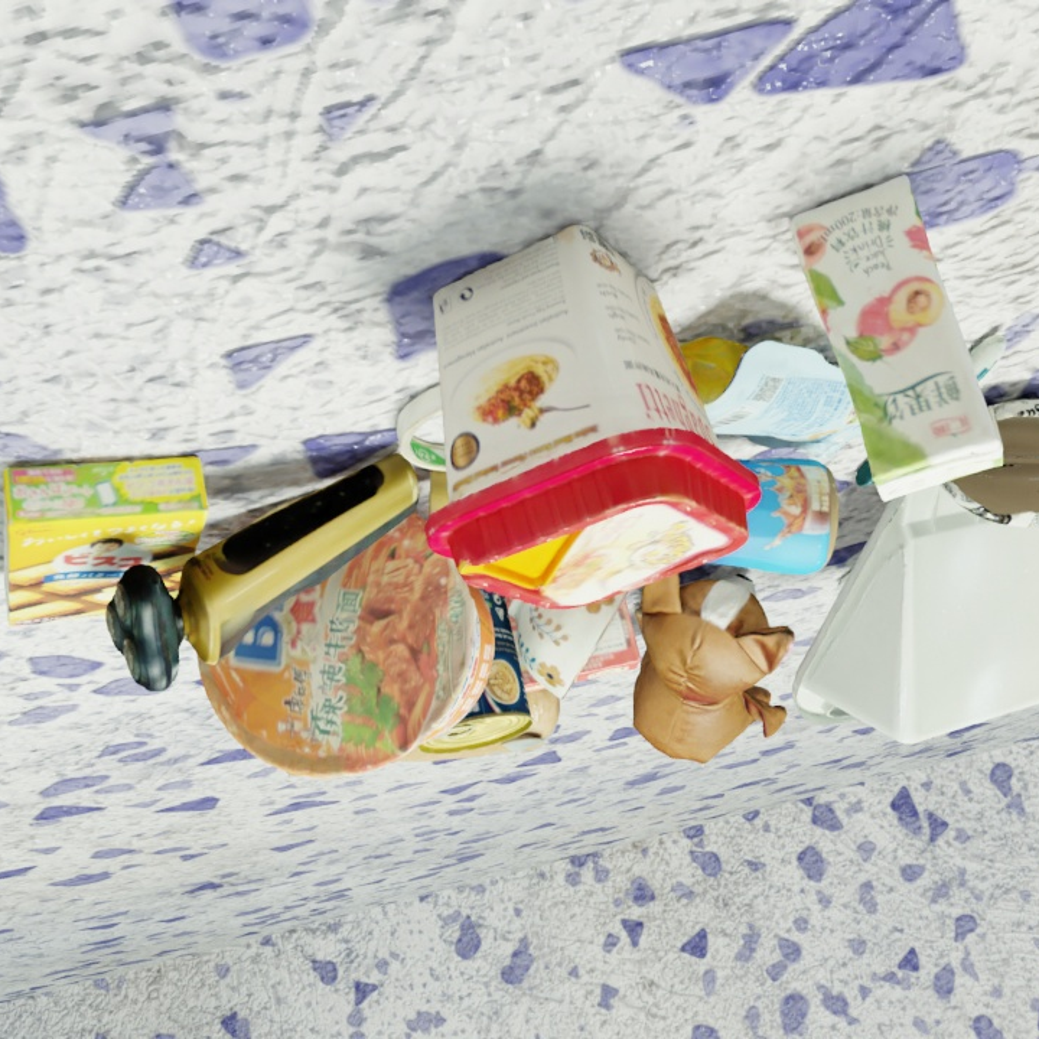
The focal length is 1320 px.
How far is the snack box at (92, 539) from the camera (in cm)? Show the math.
Edges: (5, 519), (207, 519)
Real size ≈ 10.1 cm
Apparent size = 207 - 5 = 202 px
Depth = focal length × real size / apparent size = 1320 × 10.1 / 202 = 66.0 cm
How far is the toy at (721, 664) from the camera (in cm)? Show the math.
Edges: (705, 579), (705, 763)
Real size ≈ 14.2 cm
Apparent size = 763 - 579 = 184 px
Depth = focal length × real size / apparent size = 1320 × 14.2 / 184 = 101.9 cm
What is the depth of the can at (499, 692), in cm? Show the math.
Edges: (496, 595), (430, 755)
Real size ≈ 11.3 cm
Apparent size = √((496 - 430)² + (755 - 595)²) = 173 px
Depth = focal length × real size / apparent size = 1320 × 11.3 / 173 = 86.2 cm
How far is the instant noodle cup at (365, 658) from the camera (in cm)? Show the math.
Edges: (244, 748), (472, 589)
Real size ≈ 15.5 cm
Apparent size = √((472 - 244)² + (748 - 589)²) = 278 px
Depth = focal length × real size / apparent size = 1320 × 15.5 / 278 = 73.6 cm
